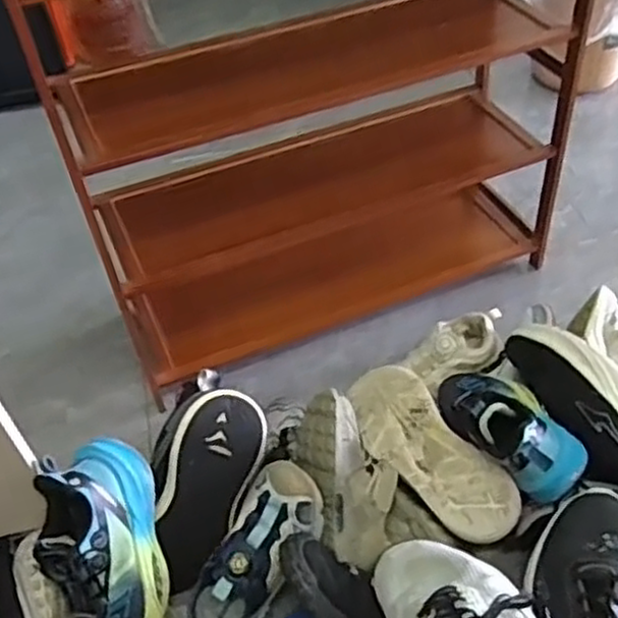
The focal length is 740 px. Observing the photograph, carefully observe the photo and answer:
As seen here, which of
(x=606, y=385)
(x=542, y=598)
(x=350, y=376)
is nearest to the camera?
(x=542, y=598)

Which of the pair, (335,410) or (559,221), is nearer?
(335,410)

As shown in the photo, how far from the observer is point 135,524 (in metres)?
0.775

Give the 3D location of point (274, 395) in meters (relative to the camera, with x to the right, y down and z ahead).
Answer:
(-0.050, 0.126, 1.081)

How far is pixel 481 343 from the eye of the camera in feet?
3.431

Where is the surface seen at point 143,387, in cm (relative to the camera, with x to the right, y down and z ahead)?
(-24.8, 11.8, 112.2)

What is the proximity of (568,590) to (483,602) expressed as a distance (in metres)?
0.107

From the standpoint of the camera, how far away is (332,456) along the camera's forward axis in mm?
821

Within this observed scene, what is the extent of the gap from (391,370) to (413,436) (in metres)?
0.129

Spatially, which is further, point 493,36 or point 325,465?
point 493,36

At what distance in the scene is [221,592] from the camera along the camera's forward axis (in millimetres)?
778

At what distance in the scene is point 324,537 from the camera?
818 mm

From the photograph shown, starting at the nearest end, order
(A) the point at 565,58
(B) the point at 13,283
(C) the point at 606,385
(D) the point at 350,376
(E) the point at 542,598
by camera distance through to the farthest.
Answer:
(E) the point at 542,598, (C) the point at 606,385, (A) the point at 565,58, (D) the point at 350,376, (B) the point at 13,283

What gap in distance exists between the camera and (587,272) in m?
1.217

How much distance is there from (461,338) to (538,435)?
10.66 inches

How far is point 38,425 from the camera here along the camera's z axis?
44.55 inches

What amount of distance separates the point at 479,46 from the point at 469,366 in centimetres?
45.1

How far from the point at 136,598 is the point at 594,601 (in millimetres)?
455

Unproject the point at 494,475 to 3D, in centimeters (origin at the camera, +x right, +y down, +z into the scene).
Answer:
(21.0, 18.9, 82.5)

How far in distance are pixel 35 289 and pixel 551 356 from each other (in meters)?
0.828

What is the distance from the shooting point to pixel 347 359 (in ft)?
3.742

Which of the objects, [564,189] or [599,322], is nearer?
[599,322]

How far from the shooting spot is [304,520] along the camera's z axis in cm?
81.1
